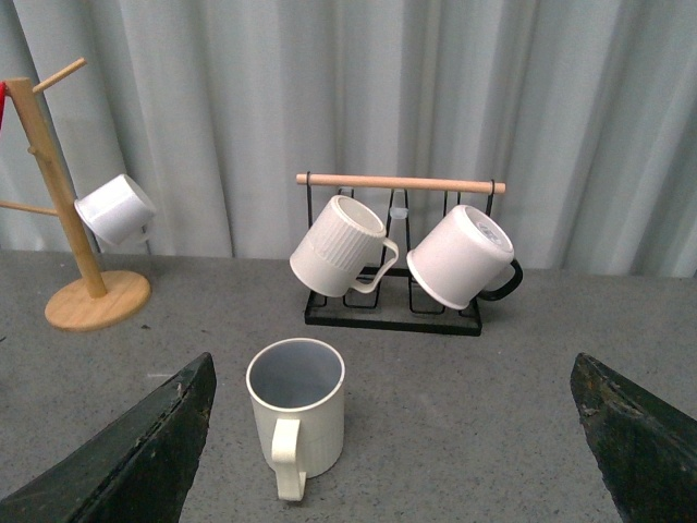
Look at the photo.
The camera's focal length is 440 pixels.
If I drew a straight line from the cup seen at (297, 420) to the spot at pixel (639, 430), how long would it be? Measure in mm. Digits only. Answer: 285
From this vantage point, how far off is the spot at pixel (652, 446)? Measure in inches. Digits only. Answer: 3.0
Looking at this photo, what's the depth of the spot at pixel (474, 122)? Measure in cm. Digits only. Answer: 59.0
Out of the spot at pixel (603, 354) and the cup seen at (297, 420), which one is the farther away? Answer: spot at pixel (603, 354)
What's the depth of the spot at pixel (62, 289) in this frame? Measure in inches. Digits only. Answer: 24.3
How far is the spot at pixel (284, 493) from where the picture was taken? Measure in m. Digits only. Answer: 0.342
